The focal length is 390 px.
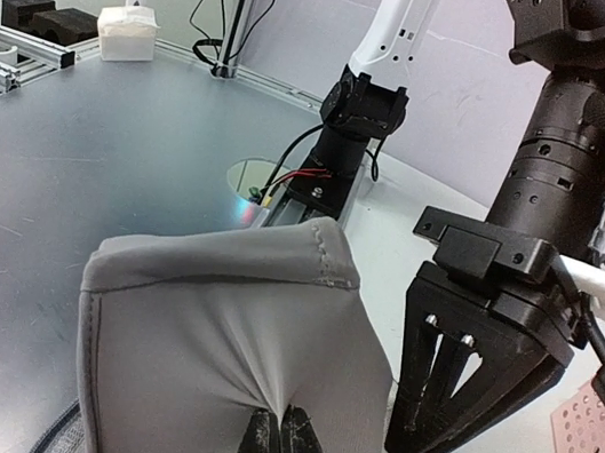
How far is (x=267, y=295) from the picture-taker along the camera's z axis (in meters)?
0.106

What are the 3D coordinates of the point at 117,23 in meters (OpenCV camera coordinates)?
(-0.316, -0.355, 0.567)

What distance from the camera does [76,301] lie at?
0.871 feet

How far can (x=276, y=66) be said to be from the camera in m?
0.663

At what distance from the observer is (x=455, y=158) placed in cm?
64.6

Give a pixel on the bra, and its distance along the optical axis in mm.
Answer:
(217, 341), 98 mm

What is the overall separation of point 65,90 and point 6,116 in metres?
0.107

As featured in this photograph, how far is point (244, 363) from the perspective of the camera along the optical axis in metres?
0.097

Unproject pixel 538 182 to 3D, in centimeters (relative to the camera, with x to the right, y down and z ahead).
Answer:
(10.1, -1.9, 14.8)

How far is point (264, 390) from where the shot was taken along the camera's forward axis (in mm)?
94

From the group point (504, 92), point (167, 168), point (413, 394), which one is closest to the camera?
point (413, 394)

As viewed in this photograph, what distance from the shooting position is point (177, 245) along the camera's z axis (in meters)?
0.102

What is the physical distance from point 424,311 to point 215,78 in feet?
2.036

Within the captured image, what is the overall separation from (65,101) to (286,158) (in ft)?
1.062

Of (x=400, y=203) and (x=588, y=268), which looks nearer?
(x=588, y=268)

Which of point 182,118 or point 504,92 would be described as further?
point 504,92

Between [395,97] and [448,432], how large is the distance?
36.5cm

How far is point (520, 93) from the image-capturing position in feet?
1.808
